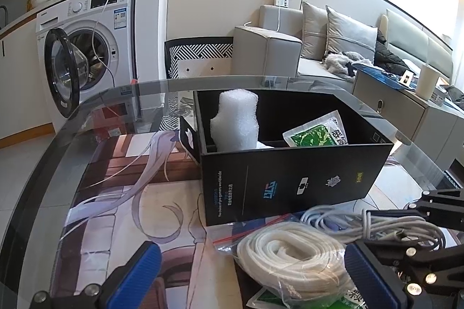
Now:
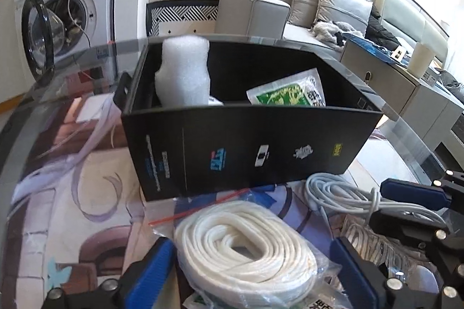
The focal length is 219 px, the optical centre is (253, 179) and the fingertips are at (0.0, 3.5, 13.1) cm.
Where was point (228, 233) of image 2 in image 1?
[282, 246]
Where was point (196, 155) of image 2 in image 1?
[253, 187]
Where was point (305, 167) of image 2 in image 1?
[334, 194]
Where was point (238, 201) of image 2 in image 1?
[285, 222]
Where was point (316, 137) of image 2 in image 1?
[343, 168]
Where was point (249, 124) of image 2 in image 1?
[293, 162]
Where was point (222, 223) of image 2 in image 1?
[275, 238]
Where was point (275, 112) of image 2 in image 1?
[313, 151]
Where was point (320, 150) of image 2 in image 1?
[346, 179]
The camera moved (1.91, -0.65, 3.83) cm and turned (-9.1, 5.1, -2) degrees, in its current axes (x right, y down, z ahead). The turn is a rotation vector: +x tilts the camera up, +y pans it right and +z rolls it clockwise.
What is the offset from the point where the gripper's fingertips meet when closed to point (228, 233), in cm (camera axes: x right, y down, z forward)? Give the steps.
Same point in image 1: (282, 246)
Lens distortion: small
Without the rotation = (282, 246) rotated by (9.1, -5.1, 2) degrees = (260, 210)
Disparity in x = 260 - 228 = 32 px
Pixels from centre = 260 - 253 = 7 px
Depth = (focal length · move right - pixels from centre · move ahead) / disparity = (219 · 1.91 - 7 · 3.83) / 32 = (418.29 - 26.81) / 32 = 391.48 / 32 = 12.2 cm
Right of the camera = (x - centre x) · depth / focal length = (228 - 253) · 12.2 / 219 = -1.4 cm
Down from the camera = (y - centre y) · depth / focal length = (233 - 179) · 12.2 / 219 = 3.0 cm
Offset = (right, down, depth) - fingertips = (-1.4, 3.0, 12.2) - (0.0, 3.5, 13.1) = (-1.4, -0.5, -0.9) cm
Would closing now pinch that exact spot? yes
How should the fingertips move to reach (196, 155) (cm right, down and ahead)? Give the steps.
Same point in image 1: (253, 187)
Lens distortion: small
Without the rotation = (253, 187) rotated by (9.1, -5.1, 2) degrees = (234, 152)
Disparity in x = 234 - 196 = 38 px
Pixels from centre = 234 - 253 = -19 px
Depth = (focal length · move right - pixels from centre · move ahead) / disparity = (219 · 1.91 - (-19) · 3.83) / 38 = (418.29 - (-72.77)) / 38 = 491.06 / 38 = 12.9 cm
Right of the camera = (x - centre x) · depth / focal length = (196 - 253) · 12.9 / 219 = -3.4 cm
Down from the camera = (y - centre y) · depth / focal length = (155 - 179) · 12.9 / 219 = -1.4 cm
Offset = (right, down, depth) - fingertips = (-3.4, -1.4, 12.9) - (0.0, 3.5, 13.1) = (-3.4, -4.9, -0.2) cm
Would closing now pinch that exact spot? no
